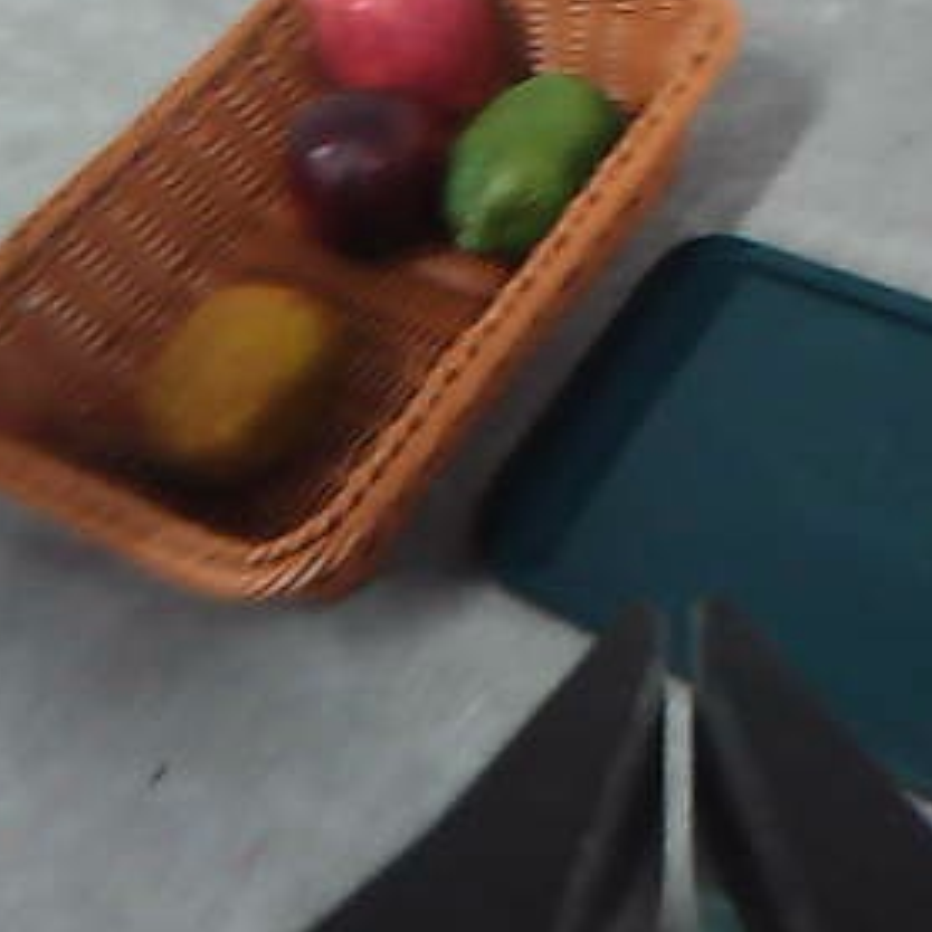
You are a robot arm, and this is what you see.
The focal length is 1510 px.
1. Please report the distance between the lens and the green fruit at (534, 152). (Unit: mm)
approximately 526mm
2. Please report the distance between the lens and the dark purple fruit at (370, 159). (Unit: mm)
approximately 533mm
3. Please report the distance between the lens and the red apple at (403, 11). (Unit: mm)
approximately 562mm
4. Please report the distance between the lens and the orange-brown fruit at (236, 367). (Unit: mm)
approximately 482mm
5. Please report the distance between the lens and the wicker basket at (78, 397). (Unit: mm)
approximately 541mm
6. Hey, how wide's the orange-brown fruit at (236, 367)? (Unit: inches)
approximately 2.3in
